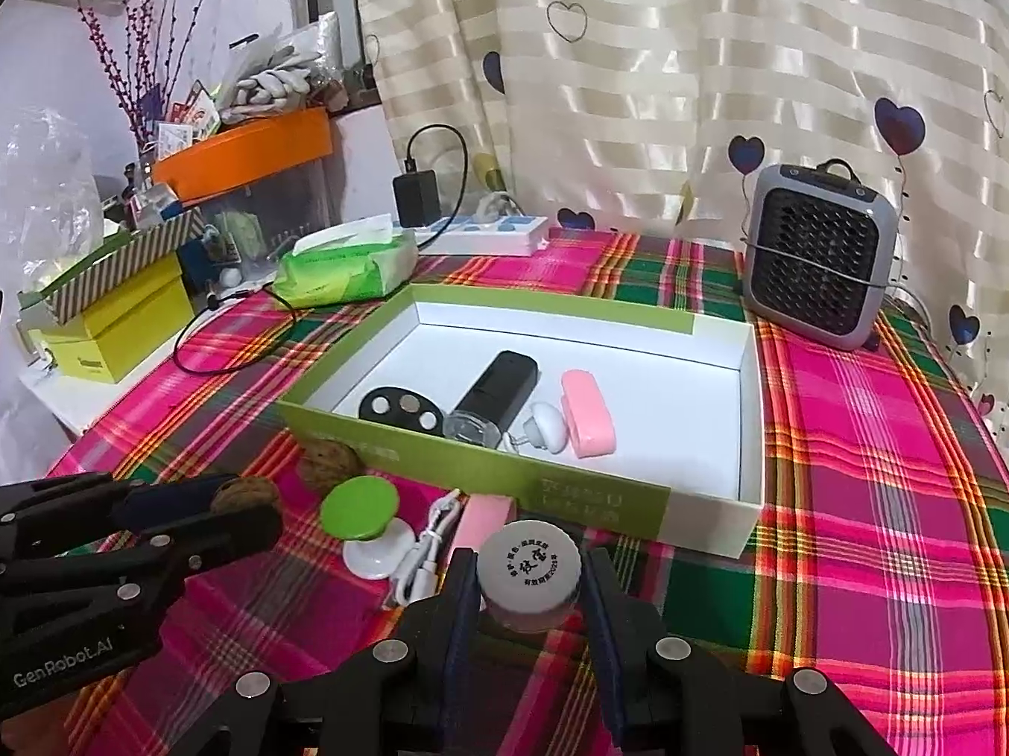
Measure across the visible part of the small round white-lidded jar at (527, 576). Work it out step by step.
True span ≈ 2.5 cm
Edges: (478, 576), (579, 576)
Span in pixels = 579 − 478 = 101 px
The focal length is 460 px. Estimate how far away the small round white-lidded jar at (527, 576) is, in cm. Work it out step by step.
Depth = focal length × true span / span in pixels = 460 × 2.5 / 101 = 11.4 cm
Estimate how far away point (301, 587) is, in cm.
17.9
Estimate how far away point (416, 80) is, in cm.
41.7
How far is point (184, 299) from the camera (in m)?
0.43
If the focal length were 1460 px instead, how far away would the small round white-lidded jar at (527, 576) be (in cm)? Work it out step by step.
Depth = focal length × true span / span in pixels = 1460 × 2.5 / 101 = 36.1 cm
